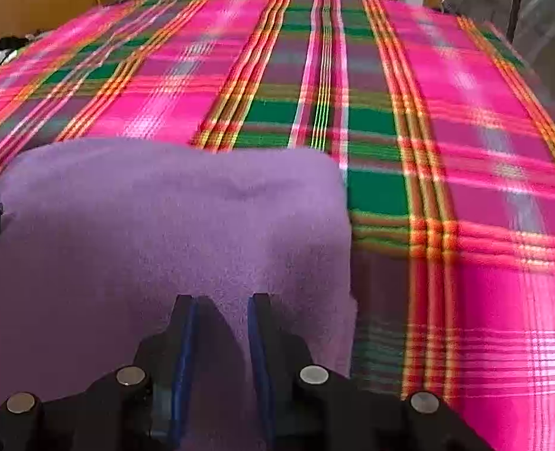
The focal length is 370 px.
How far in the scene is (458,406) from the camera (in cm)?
12.6

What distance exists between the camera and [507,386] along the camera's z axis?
0.129 m

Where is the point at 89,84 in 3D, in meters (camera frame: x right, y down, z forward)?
(-0.191, -0.147, 0.318)

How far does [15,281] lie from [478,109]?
0.343m

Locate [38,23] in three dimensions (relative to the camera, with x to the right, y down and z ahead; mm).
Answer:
(-805, -704, 906)

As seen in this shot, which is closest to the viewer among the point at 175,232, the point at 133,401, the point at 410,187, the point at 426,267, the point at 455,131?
the point at 133,401

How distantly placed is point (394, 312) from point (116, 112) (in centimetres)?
25.9

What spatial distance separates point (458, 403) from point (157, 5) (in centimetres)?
64.0

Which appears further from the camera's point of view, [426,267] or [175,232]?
[426,267]

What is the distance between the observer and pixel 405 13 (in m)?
0.425

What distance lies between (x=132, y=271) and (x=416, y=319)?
0.125 metres

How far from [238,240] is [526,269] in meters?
0.159

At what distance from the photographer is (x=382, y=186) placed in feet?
0.684

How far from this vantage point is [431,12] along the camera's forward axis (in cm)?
44.2

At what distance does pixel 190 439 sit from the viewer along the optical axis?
97 millimetres

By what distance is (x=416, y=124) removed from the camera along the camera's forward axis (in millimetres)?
249

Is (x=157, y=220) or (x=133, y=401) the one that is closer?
(x=133, y=401)

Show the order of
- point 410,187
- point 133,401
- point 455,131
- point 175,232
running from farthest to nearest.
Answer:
point 455,131 > point 410,187 > point 175,232 > point 133,401

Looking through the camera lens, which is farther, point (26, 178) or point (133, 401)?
point (26, 178)

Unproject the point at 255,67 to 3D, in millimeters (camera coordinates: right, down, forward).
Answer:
(-17, -145, 312)

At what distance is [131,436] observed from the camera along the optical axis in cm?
5.8

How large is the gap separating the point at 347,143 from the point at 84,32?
472 mm

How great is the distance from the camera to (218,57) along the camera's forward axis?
0.330 m
